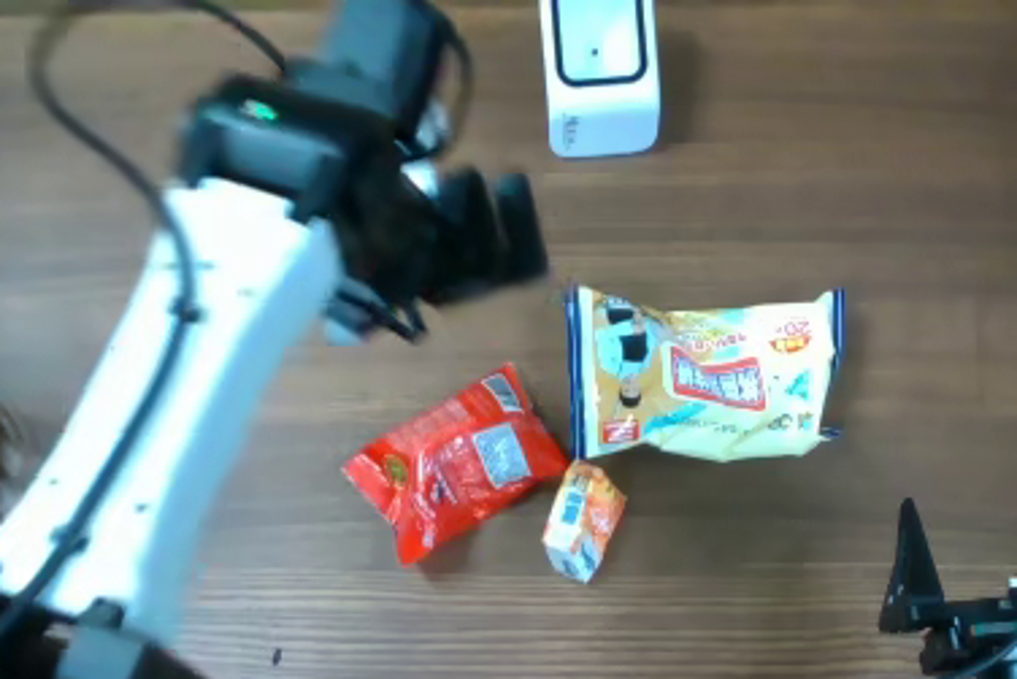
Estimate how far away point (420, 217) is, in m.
0.624
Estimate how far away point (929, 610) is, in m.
0.687
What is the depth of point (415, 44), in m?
0.575
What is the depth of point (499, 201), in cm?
68.9
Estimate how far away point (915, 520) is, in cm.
72.9
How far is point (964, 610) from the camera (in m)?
0.687
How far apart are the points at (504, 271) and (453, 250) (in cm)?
3.0
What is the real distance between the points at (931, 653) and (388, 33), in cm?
45.1
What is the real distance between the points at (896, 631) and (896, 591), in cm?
3.2
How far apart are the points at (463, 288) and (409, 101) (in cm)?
11.5
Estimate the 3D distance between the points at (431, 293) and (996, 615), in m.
0.359
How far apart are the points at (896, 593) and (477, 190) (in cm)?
34.4
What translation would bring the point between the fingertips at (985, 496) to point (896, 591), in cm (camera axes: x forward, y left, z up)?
-0.5, 5.6, -5.7
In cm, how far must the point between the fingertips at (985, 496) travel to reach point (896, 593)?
8.1
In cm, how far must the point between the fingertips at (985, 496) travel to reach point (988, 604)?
8.8
